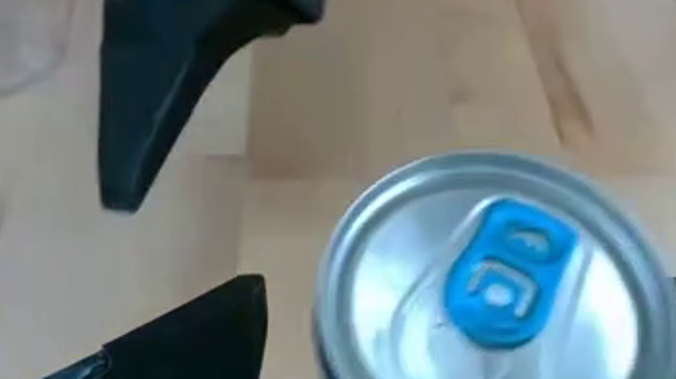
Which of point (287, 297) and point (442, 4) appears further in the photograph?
point (442, 4)

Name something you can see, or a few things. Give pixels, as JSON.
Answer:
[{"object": "blue-tabbed soda can", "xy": [497, 308]}]

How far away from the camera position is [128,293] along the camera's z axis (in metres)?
0.235

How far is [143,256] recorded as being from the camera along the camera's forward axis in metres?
0.244

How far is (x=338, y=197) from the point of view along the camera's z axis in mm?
259

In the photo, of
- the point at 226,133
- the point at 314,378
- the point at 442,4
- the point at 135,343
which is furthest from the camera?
the point at 442,4

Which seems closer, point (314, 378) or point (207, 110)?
point (314, 378)

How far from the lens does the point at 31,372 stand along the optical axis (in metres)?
0.217

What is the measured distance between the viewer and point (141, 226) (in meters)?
0.252

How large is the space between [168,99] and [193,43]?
1.8cm

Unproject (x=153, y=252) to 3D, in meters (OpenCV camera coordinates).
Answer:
(-0.070, 0.024, 0.244)

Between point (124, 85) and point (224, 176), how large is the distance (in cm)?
8.4

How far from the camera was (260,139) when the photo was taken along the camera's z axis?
27.8 cm

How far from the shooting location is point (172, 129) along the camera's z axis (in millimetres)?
183

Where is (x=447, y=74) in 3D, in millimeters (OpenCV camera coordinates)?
(54, -56, 302)

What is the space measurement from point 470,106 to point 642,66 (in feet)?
0.319

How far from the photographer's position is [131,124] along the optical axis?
0.183m

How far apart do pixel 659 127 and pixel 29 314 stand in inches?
10.90
